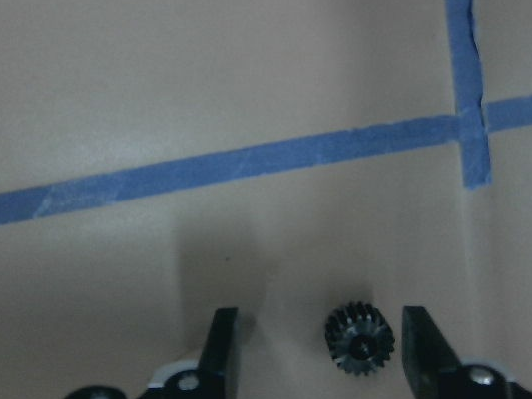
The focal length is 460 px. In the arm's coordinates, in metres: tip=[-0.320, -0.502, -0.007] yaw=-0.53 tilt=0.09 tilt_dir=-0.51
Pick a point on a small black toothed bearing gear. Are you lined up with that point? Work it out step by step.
Small black toothed bearing gear: pixel (360, 339)
Spot straight below the gripper: (320, 331)
Error right in the picture ≈ 0.012 m
Error up in the picture ≈ 0.001 m
Picture right, in the arm's axes = (cos(yaw), sin(yaw)) = (cos(-0.53), sin(-0.53)) = (0.863, -0.506)
Picture up, in the arm's axes = (-sin(yaw), cos(yaw)) = (0.506, 0.863)
Move = error right * picture right + error up * picture up = 0.012 * (0.863, -0.506) + 0.001 * (0.506, 0.863) = (0.011, -0.005) m
Target = tip + move = (-0.320, -0.502) + (0.011, -0.005) = (-0.309, -0.507) m
Length of the move = sqrt(0.011^2 + (-0.005)^2) = 0.012 m
Lined up (within 0.02 m)? 0.012 < 0.02, so yes
